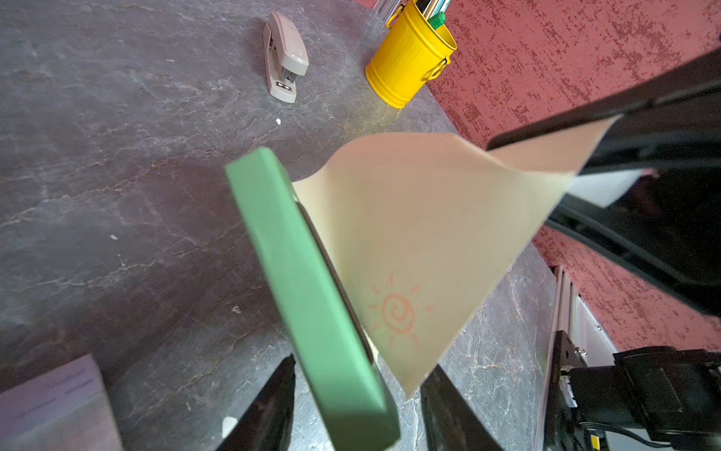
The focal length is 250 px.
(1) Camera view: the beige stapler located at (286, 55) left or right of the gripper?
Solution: left
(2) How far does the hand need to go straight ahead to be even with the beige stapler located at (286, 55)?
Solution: 232 mm or so.
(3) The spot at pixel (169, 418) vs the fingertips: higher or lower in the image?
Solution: The spot at pixel (169, 418) is lower in the image.
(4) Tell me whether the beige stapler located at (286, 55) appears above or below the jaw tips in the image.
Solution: The beige stapler located at (286, 55) appears above the jaw tips in the image.
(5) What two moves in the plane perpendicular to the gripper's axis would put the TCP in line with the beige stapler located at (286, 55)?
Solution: It's 70 mm to the left and 114 mm up in the gripper's frame.
